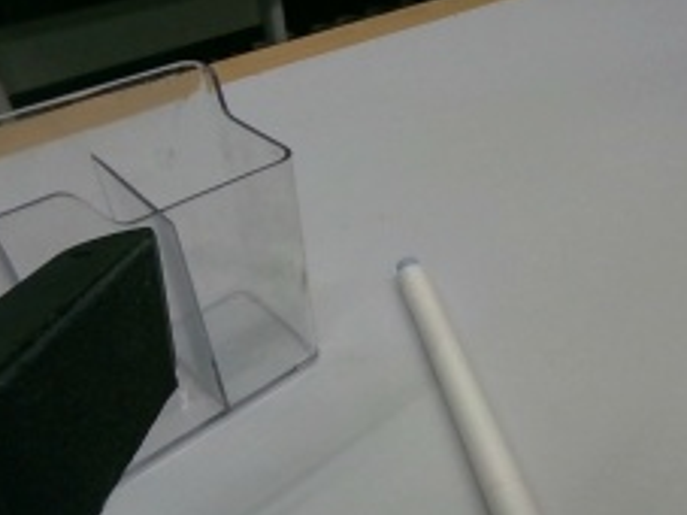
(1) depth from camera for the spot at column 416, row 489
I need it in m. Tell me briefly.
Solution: Close to 0.201 m.
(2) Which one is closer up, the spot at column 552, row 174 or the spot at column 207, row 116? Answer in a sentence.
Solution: That would be the spot at column 207, row 116.
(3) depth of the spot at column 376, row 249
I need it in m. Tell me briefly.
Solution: Estimated at 0.311 m.
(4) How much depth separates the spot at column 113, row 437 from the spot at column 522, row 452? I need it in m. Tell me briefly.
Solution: Looks like 0.126 m.
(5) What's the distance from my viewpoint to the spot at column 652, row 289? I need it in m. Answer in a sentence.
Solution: That's 0.269 m.
